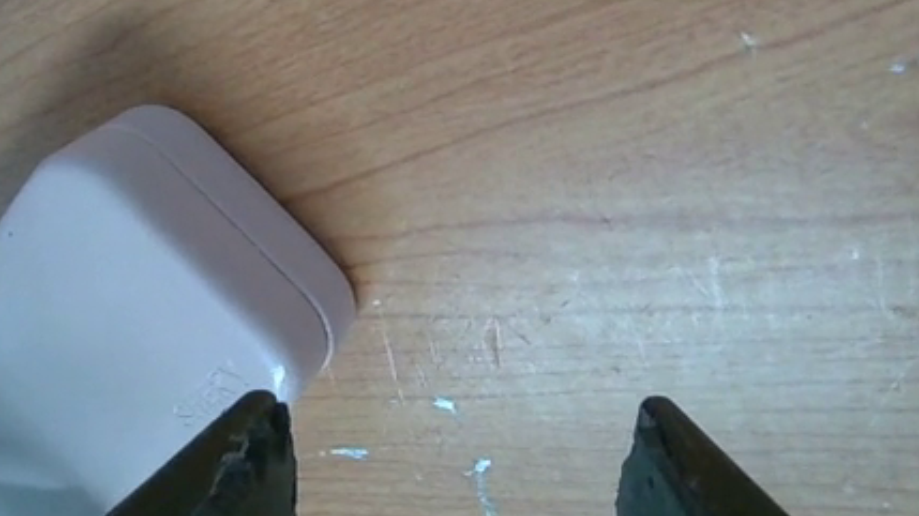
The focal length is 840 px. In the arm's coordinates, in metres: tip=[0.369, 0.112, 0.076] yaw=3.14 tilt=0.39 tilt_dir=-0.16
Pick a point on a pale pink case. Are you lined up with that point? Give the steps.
Pale pink case: pixel (144, 287)
Where the gripper would land: (597, 179)
Error right in the image ≈ -0.079 m
Error up in the image ≈ -0.022 m
Image right, in the arm's axes = (cos(yaw), sin(yaw)) = (cos(3.14), sin(3.14)) = (-1.000, 0.002)
Image up, in the arm's axes = (-sin(yaw), cos(yaw)) = (-0.002, -1.000)
Move = error right · image right + error up · image up = -0.079 · (-1.000, 0.002) + (-0.022) · (-0.002, -1.000) = (0.079, 0.022) m
Goal = tip + move = (0.369, 0.112) + (0.079, 0.022) = (0.448, 0.134) m
Distance to move = √(0.079² + 0.022²) = 0.082 m
Lined up (within 0.02 m)? 0.082 ≥ 0.02, so no
